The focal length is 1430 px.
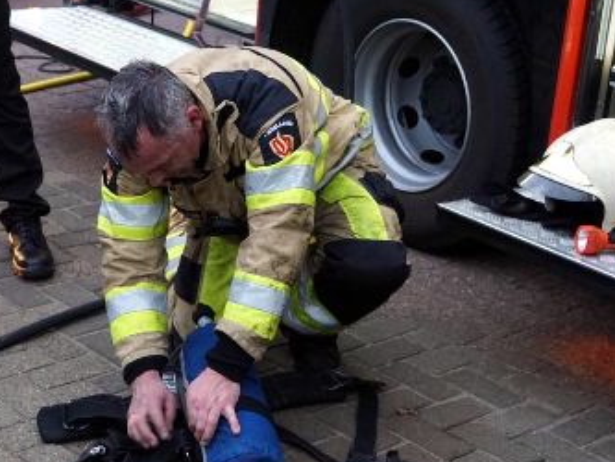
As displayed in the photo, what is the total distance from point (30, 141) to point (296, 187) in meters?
1.53

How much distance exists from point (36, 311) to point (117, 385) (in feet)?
1.77

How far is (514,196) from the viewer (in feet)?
13.6

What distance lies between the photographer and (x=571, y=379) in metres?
4.02

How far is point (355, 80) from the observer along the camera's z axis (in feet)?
16.2

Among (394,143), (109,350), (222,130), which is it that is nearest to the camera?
(222,130)

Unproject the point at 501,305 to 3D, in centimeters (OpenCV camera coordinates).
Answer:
(60, 23, 448)

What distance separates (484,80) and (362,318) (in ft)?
2.73

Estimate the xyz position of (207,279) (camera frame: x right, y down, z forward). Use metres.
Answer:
(-0.26, 0.13, 3.69)

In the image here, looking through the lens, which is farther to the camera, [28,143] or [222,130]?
[28,143]

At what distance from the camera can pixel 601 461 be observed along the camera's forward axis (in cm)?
361

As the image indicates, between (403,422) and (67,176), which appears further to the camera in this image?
(67,176)

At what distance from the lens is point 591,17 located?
404 cm

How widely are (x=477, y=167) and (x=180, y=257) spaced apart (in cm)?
112

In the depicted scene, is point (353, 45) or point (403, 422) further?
point (353, 45)

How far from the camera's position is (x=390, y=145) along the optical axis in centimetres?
498

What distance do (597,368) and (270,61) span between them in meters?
1.38

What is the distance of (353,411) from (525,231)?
69 centimetres

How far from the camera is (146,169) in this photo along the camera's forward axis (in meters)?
3.07

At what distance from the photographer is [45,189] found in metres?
5.21

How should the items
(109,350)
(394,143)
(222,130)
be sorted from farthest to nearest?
(394,143) → (109,350) → (222,130)

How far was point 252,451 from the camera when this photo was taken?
10.1 feet

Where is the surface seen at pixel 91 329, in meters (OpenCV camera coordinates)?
(-0.62, 0.28, 4.10)
